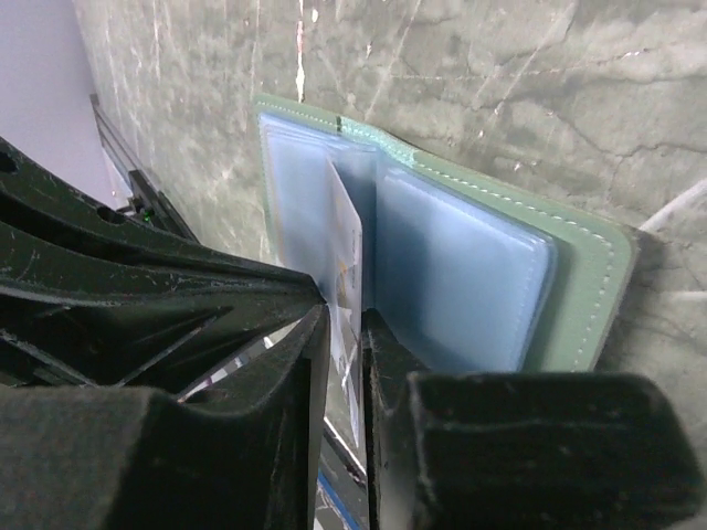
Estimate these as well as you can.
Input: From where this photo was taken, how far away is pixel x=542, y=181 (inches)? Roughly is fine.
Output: roughly 4in
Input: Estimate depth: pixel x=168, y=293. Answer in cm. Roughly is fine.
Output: roughly 14cm
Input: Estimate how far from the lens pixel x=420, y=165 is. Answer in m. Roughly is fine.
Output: roughly 0.12m
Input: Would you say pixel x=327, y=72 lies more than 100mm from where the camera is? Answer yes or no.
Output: yes
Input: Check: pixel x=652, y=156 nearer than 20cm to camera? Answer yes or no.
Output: yes
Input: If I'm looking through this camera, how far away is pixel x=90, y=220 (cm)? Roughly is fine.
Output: roughly 14cm
